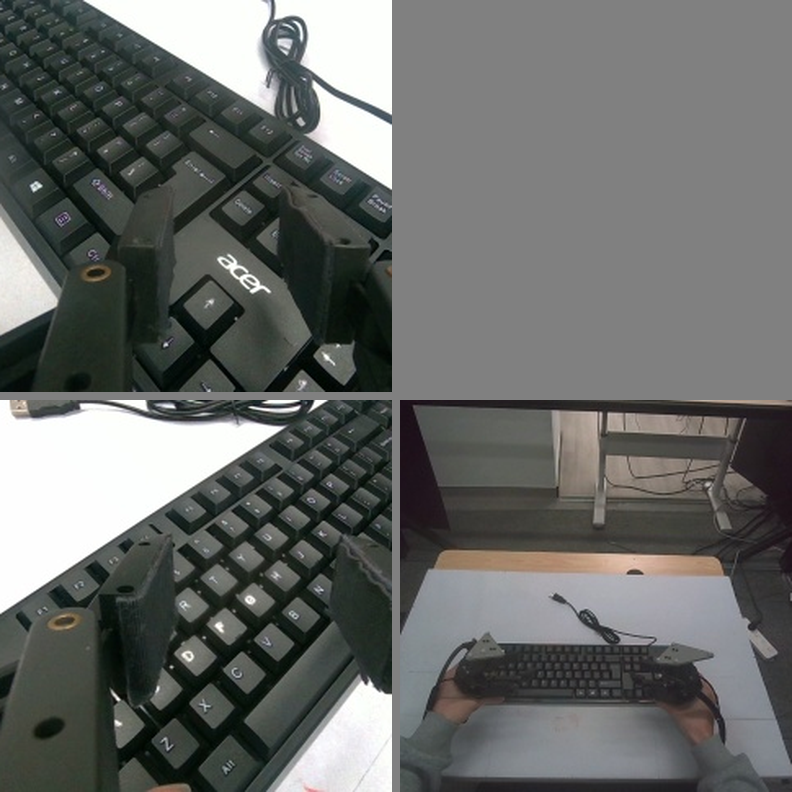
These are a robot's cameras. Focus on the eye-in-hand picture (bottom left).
distance the letter keys at (244, 603) and the spot at pixel (141, 456)
Reply in plain English.
5.5 inches or so.

Range to the spot at pixel (149, 472)? Reply in plain English.
Roughly 9.1 inches.

is the letter keys at (244, 603) more distant from the lens than the spot at pixel (54, 469)
Reply YES or NO.
NO.

Let me know the depth of the spot at pixel (330, 754). Reply in plain English.
5.7 inches, roughly.

